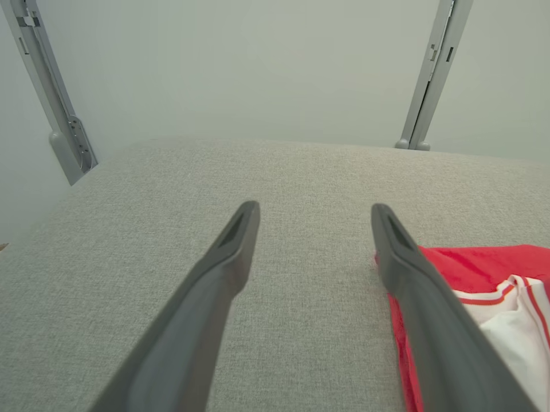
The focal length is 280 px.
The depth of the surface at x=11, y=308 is 24.4 cm.
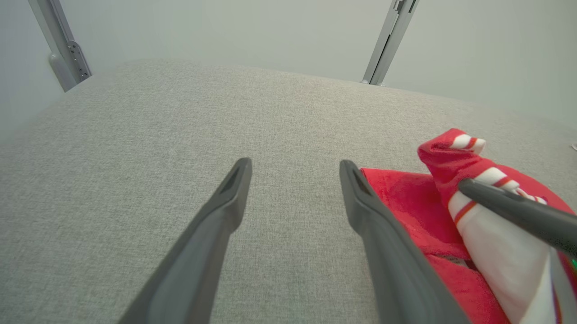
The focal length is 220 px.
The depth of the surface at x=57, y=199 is 16.7 cm.
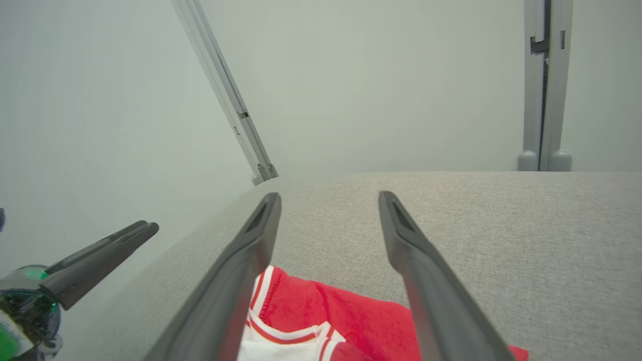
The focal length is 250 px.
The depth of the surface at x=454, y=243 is 25.7 cm.
